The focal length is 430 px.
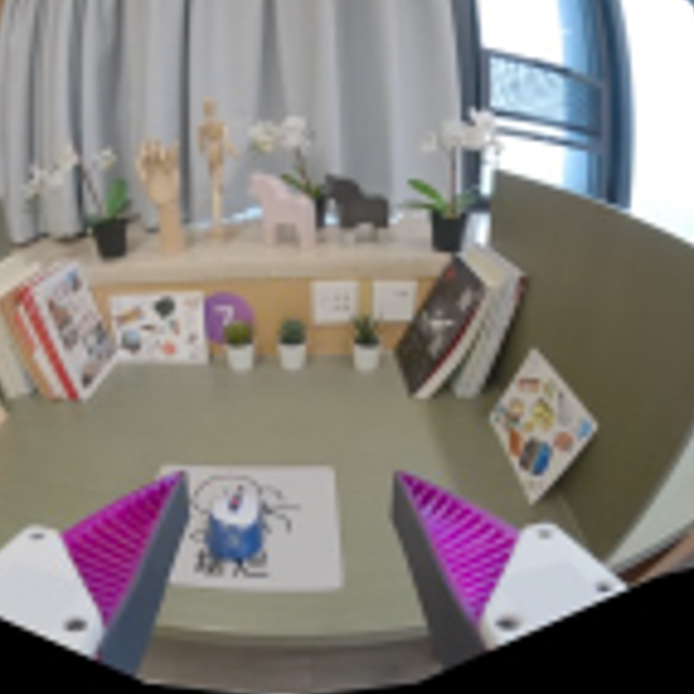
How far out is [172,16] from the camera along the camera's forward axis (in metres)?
0.793

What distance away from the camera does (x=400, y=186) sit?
3.569 feet

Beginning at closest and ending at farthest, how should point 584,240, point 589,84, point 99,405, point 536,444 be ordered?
point 584,240 < point 536,444 < point 99,405 < point 589,84

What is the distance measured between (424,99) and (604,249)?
78.8 centimetres

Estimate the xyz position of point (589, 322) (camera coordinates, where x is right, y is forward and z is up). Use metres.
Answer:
(0.330, 0.503, 0.025)

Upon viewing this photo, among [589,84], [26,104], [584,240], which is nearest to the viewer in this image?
[584,240]

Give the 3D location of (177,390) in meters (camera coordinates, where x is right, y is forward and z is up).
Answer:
(-0.318, 0.757, -0.087)

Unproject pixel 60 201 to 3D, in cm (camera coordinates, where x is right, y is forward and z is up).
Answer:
(-75.4, 89.6, 38.4)

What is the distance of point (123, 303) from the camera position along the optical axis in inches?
31.29

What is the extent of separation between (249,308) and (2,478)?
0.575 meters

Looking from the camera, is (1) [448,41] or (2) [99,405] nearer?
(2) [99,405]

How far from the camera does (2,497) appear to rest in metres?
0.456

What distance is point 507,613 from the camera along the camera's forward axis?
7.2 centimetres

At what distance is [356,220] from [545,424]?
55.0 centimetres

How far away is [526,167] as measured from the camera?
51.62 inches

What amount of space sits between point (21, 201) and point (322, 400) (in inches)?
40.87

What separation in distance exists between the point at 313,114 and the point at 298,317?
0.564 metres

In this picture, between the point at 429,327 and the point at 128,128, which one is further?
the point at 128,128

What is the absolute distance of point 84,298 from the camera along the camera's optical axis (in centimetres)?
74.1

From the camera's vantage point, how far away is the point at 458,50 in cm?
104.5

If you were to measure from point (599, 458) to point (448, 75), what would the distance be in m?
0.993

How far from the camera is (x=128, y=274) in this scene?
0.772 metres

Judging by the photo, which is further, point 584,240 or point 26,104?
point 26,104
